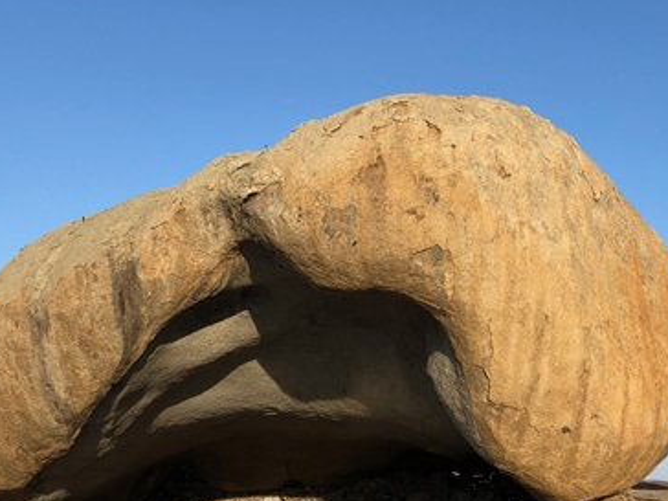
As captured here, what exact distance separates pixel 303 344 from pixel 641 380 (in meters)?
3.36

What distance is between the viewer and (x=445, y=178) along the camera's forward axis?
673 centimetres

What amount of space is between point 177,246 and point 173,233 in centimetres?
11

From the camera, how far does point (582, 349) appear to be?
22.4ft

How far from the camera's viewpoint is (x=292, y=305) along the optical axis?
834 centimetres

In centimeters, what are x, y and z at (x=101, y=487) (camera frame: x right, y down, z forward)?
(-259, 265, 957)

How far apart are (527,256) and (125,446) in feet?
16.0

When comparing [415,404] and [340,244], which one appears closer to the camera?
[340,244]

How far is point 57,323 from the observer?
305 inches

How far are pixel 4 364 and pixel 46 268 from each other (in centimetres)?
98

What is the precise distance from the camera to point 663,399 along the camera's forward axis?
24.3 feet

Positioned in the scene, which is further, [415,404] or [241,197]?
[415,404]

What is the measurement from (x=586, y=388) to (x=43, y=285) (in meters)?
4.90

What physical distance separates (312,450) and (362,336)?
267 cm

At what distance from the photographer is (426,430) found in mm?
8841

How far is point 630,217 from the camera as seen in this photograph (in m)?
7.80

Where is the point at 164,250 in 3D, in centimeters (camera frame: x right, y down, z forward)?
(-146, 0, 746)

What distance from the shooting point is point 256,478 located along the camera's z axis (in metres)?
10.9

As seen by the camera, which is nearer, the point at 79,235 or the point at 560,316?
the point at 560,316

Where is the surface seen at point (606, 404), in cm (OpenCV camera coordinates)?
(223, 126, 696)

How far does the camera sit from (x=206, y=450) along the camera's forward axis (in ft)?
35.4
